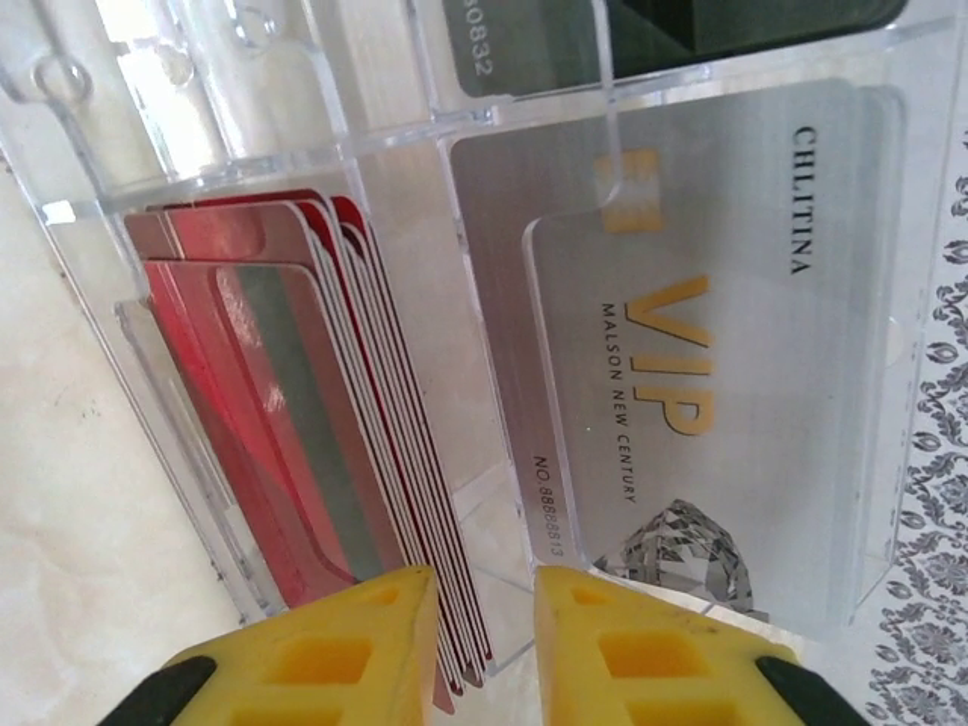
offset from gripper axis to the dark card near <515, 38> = Right 0.3 cm and up 7.8 cm.
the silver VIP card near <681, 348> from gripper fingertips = 4.8 cm.
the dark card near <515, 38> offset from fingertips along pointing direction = 2.0 cm.
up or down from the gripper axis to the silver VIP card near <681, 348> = Up.
